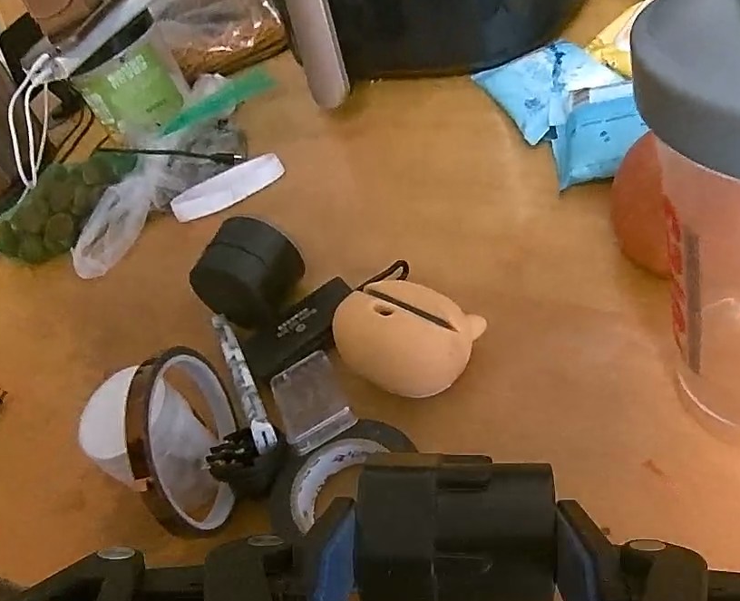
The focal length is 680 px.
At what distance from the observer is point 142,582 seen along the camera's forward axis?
87 millimetres

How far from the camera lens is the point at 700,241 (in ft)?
0.625

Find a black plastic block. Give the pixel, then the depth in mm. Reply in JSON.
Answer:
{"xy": [457, 544], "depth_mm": 113}

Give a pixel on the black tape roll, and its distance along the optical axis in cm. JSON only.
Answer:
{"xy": [339, 471], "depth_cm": 31.8}

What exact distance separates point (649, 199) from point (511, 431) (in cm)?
12.7

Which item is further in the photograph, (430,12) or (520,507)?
(430,12)

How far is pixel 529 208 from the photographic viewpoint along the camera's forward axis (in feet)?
1.298

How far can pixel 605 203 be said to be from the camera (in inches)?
14.83

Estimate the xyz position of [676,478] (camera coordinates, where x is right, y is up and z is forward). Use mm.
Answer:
(127, -74, 257)

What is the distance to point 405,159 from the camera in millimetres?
471

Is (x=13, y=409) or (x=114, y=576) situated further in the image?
(x=13, y=409)

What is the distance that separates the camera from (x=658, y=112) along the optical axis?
0.165 meters

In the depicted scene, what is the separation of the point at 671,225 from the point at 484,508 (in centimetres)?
13.5

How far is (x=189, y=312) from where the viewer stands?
442 millimetres

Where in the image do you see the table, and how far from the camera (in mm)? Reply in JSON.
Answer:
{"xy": [557, 358], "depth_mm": 319}

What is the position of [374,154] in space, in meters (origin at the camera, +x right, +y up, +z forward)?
(0.002, 0.106, 0.488)

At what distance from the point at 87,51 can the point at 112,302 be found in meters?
0.242

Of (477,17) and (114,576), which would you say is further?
(477,17)

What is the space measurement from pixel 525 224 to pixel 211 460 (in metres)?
0.218

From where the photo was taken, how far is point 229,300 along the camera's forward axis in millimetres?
383
